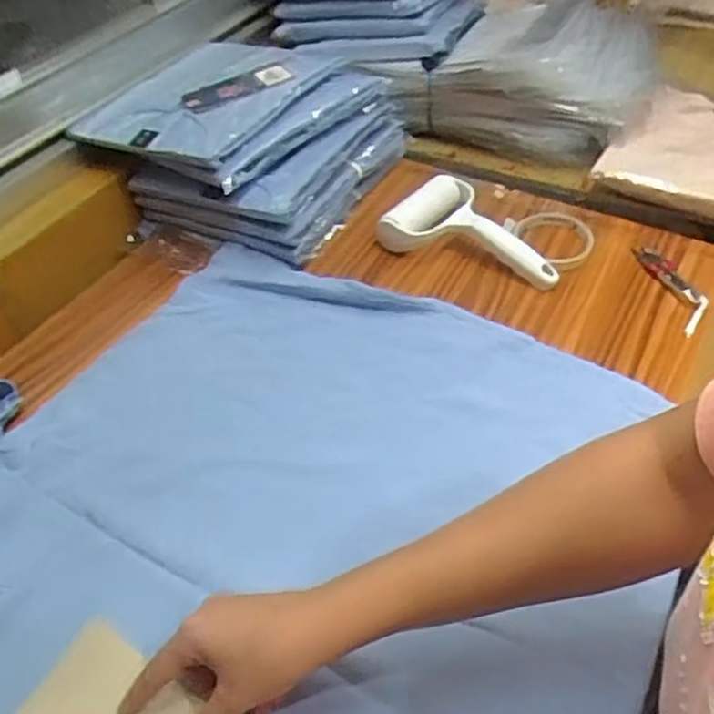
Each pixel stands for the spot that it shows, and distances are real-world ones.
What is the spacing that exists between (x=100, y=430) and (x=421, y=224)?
39.8 cm

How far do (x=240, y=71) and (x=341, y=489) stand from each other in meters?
0.481

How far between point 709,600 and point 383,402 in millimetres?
413

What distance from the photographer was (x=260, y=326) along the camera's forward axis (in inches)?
27.18

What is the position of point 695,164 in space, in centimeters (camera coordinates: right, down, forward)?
(37.0, -21.1, 76.7)

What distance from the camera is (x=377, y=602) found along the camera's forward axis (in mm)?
388

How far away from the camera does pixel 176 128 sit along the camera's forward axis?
72.3 cm

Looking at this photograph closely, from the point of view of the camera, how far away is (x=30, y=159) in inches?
27.78

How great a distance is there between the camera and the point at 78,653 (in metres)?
0.462

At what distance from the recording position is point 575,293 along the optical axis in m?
0.718

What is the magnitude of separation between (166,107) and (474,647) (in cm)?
60.7

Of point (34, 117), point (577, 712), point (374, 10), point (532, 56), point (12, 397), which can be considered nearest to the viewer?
point (577, 712)

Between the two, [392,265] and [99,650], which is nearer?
[99,650]

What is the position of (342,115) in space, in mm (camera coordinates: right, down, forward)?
(-16, -267, 773)

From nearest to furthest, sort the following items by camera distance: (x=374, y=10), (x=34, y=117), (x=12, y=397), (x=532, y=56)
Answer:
(x=12, y=397)
(x=34, y=117)
(x=532, y=56)
(x=374, y=10)

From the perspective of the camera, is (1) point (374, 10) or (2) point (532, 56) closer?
(2) point (532, 56)

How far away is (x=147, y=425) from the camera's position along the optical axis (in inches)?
23.99

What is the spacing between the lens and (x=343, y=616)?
39.0 cm

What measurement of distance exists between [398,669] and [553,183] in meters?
0.621

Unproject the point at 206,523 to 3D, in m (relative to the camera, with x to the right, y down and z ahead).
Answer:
(-0.116, 0.128, 0.541)

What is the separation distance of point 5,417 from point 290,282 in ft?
0.947

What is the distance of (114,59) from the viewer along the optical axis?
76.6cm

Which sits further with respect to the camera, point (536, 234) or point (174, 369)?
point (536, 234)
